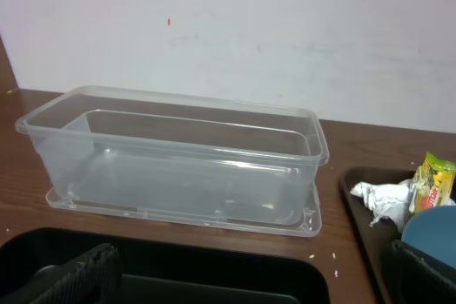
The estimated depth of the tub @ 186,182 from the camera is 309 millimetres.
